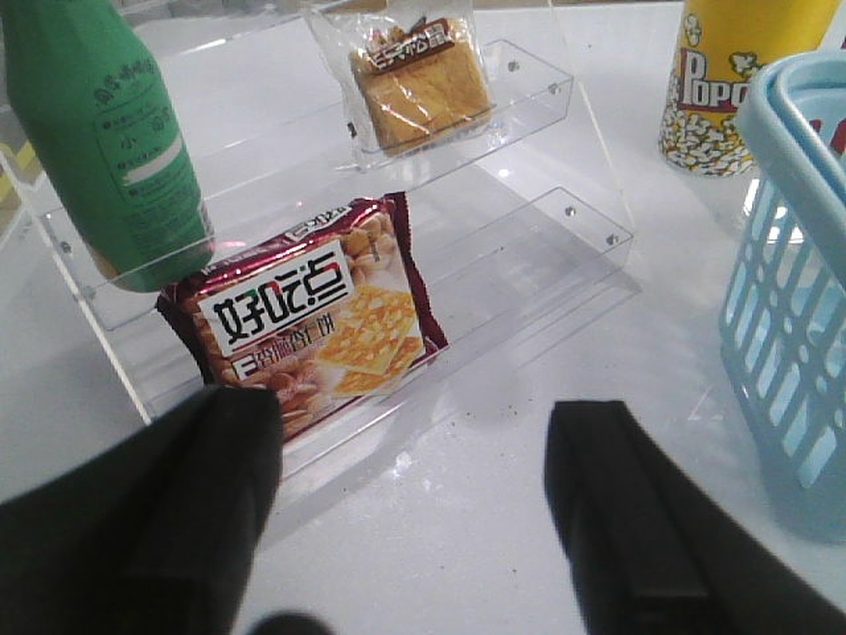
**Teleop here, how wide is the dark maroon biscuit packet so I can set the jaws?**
136 mm.

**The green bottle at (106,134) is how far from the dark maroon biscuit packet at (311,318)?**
133 mm.

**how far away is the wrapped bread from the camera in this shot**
407 mm.

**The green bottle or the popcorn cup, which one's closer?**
The green bottle.

